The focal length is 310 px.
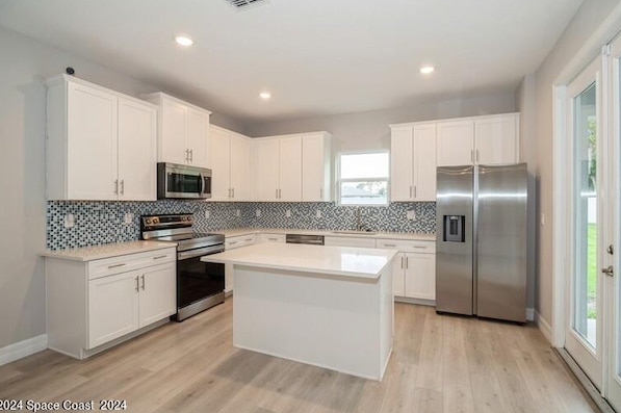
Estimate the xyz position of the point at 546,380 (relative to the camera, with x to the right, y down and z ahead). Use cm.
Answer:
(178, 130, 231)

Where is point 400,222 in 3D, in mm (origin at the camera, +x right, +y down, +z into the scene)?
(1364, 233, 4630)

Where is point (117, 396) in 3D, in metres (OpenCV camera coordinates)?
(-1.33, 1.31, 2.18)

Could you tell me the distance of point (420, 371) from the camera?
245 cm

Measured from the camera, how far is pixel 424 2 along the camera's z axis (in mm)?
2187

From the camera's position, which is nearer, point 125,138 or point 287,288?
point 287,288

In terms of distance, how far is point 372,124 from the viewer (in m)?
4.85

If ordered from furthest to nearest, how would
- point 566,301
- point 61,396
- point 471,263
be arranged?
point 471,263, point 566,301, point 61,396

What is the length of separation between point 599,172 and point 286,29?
2548 millimetres

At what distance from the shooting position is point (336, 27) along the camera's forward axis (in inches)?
99.2

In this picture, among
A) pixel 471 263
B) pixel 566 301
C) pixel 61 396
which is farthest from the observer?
pixel 471 263

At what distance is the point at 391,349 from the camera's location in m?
2.82

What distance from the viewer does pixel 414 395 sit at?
7.04 ft

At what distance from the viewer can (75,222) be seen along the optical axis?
309 cm

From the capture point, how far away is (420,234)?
4347 millimetres

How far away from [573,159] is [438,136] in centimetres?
167

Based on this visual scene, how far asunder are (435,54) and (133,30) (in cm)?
271

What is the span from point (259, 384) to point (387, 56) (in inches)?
122

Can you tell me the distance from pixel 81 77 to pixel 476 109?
184 inches

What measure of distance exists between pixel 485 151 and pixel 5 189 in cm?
496

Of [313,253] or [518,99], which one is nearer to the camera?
[313,253]

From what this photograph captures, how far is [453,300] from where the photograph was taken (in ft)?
12.0
